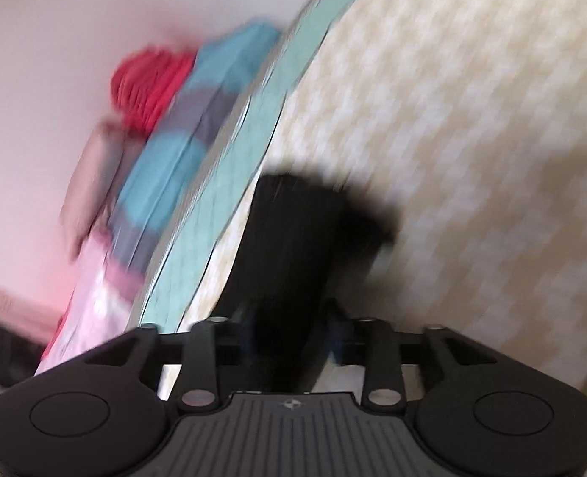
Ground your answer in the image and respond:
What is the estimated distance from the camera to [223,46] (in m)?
0.859

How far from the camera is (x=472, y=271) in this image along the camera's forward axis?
0.102 meters

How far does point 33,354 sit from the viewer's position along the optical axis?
127.0 cm

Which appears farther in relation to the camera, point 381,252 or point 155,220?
point 155,220

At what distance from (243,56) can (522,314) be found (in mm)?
831

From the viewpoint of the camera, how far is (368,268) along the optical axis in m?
0.137

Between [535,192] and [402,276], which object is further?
[402,276]

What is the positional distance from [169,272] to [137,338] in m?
0.233

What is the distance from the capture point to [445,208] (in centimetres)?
11.9

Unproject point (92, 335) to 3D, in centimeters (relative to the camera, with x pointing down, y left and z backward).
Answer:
(27.7, 56.3, -73.0)

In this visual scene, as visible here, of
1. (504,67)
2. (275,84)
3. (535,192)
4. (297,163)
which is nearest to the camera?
(535,192)

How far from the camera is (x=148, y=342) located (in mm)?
78

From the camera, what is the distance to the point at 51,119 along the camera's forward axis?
36.57 inches

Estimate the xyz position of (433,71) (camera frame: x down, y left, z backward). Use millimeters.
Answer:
(-94, -80, -149)

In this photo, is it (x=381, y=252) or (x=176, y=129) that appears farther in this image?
(x=176, y=129)

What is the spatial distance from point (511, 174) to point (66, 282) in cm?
161.4

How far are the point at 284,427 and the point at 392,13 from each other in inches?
10.86

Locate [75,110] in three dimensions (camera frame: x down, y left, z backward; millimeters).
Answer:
(-508, 875, -971)

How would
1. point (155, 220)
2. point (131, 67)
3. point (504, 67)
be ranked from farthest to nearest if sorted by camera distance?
point (131, 67) > point (155, 220) > point (504, 67)

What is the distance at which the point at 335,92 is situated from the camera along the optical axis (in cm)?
21.1

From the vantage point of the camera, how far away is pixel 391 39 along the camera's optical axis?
0.188 metres

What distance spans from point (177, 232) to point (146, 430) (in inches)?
11.52

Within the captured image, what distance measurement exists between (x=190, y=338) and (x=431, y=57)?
0.623ft
